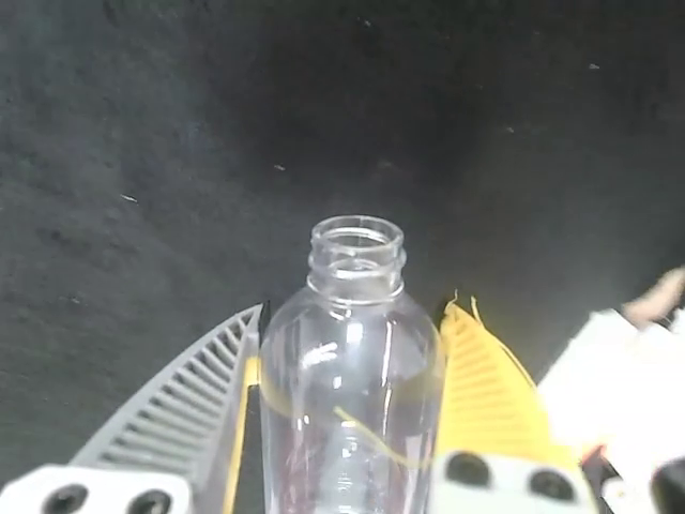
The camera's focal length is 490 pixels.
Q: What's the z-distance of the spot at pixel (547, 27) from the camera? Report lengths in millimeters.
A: Somewhere near 144 millimeters.
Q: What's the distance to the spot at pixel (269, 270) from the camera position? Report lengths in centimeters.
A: 17 centimeters.
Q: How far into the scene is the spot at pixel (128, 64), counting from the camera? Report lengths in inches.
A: It's about 5 inches away.
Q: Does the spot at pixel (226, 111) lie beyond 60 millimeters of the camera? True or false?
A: True.
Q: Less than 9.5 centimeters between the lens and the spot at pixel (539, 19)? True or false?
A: False.
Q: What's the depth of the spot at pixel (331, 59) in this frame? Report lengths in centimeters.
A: The spot at pixel (331, 59) sits about 14 centimeters away.
